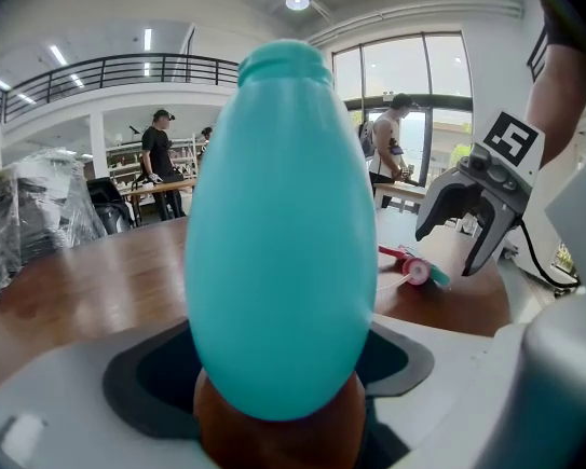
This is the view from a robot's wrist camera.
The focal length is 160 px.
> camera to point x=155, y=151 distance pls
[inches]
59.6 inches
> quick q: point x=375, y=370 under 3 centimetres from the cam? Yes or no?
No
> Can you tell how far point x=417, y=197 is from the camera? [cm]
94.7 centimetres
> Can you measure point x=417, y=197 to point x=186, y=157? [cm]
398.3 centimetres
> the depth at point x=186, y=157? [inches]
115.7 inches
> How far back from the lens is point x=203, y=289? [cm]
5.7 centimetres
